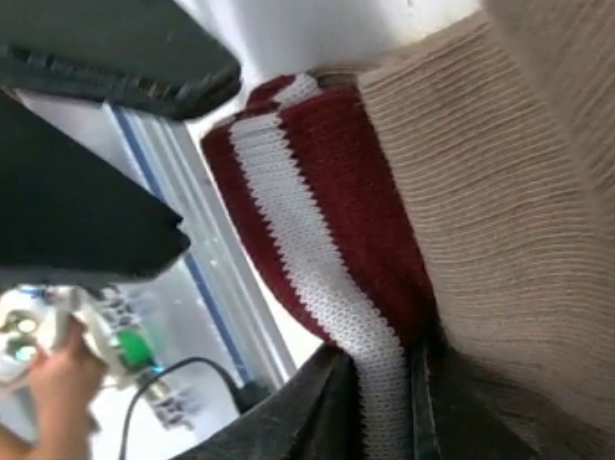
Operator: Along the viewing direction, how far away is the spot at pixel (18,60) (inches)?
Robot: 3.5 inches
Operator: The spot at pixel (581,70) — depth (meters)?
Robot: 0.072 meters
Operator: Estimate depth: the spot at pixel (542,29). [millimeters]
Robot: 74 millimeters
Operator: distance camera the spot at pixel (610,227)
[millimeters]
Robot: 79 millimeters
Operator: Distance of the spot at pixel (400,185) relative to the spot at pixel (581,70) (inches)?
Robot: 1.4 inches
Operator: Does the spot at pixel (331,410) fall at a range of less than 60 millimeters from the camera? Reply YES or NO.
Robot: NO
